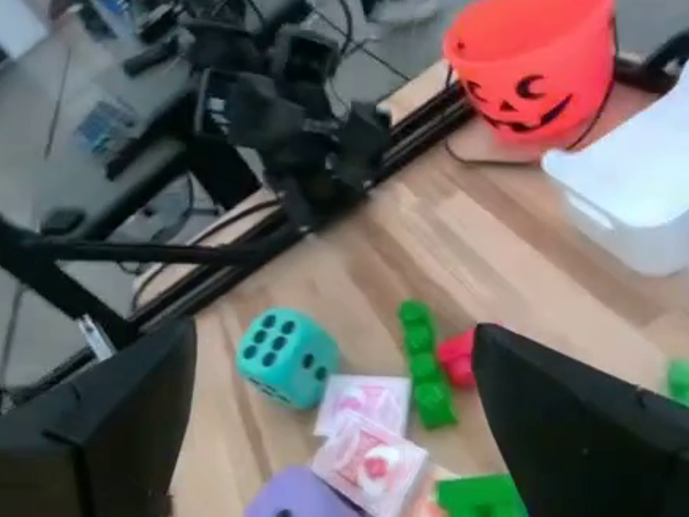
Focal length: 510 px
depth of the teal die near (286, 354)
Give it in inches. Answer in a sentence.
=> From where the picture was taken, the teal die near (286, 354) is about 20.1 in away.
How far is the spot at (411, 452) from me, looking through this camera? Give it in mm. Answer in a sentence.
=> The estimated depth of the spot at (411, 452) from the camera is 439 mm.
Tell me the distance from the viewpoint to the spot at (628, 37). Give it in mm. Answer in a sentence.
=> The depth of the spot at (628, 37) is 1929 mm.
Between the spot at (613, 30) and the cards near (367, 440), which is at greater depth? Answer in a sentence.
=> Of the two, the spot at (613, 30) and the cards near (367, 440), the farther is the spot at (613, 30).
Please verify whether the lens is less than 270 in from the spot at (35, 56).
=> yes
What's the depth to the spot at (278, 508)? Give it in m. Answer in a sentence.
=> The distance between the lens and the spot at (278, 508) is 0.407 m.
